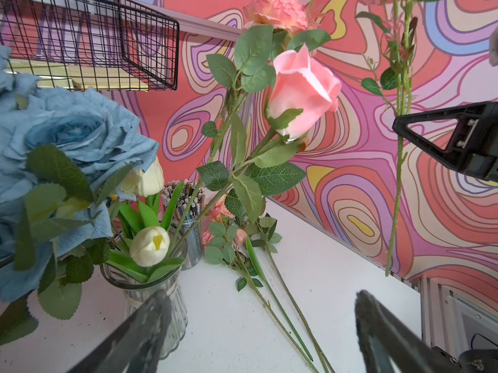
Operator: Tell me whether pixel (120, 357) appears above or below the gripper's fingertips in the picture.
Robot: Below.
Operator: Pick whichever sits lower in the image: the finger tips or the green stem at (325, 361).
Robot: The green stem at (325, 361).
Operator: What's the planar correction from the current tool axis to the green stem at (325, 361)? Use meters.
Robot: 0.126m right and 0.375m down.
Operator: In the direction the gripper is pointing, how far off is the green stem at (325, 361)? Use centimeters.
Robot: 14.8cm.
